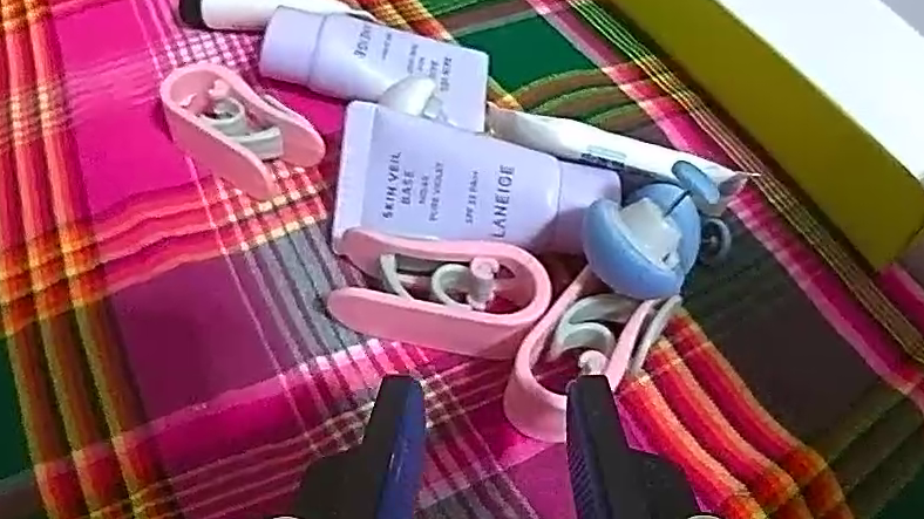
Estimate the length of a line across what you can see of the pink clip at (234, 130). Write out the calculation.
Real size ≈ 2.5 cm
Opposite edges: (208, 170), (259, 94)
Size in pixels = √((259 - 208)² + (170 - 94)²) = 92 px
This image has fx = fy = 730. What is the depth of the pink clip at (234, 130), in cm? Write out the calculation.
Depth = focal length · real size / size in pixels = 730 · 2.5 / 92 = 19.8 cm
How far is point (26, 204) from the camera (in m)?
0.174
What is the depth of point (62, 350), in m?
0.149
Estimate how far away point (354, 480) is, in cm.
8.8
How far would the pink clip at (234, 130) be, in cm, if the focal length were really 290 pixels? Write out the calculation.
Depth = focal length · real size / size in pixels = 290 · 2.5 / 92 = 7.9 cm
